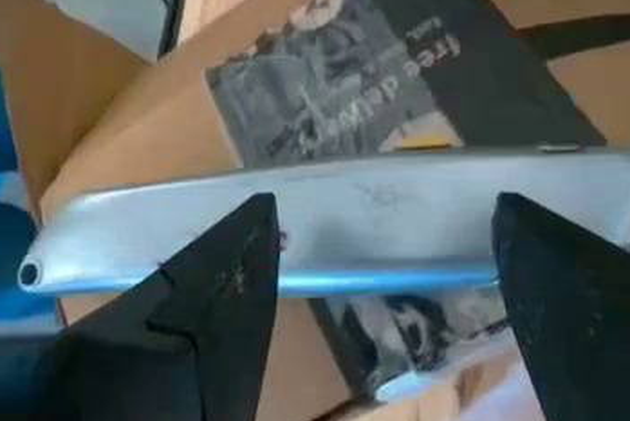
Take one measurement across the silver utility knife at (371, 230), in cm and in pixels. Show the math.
Physical size ≈ 3.0 cm
Endpoints: (367, 157), (375, 291)
Apparent size = √((375 - 367)² + (291 - 157)²) = 134 px
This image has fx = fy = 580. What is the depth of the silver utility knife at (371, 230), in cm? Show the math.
Depth = focal length · physical size / apparent size = 580 · 3.0 / 134 = 13.0 cm
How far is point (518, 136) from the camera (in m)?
0.14
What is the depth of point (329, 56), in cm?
16.6
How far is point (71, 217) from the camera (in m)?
0.15
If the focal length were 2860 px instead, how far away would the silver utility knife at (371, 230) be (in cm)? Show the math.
Depth = focal length · physical size / apparent size = 2860 · 3.0 / 134 = 64.0 cm
